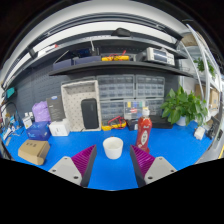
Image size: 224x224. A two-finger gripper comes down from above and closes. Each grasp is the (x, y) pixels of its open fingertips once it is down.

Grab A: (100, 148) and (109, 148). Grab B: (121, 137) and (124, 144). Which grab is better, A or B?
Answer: A

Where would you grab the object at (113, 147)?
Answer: [[103, 152], [123, 150]]

